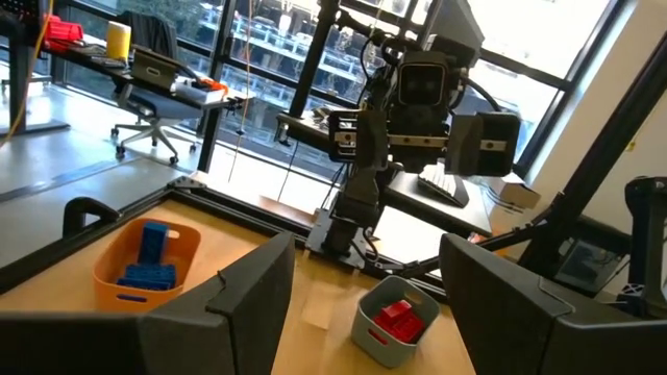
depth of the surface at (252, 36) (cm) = 334
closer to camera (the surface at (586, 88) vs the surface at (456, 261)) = surface at (456, 261)
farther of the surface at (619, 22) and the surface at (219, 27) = surface at (219, 27)
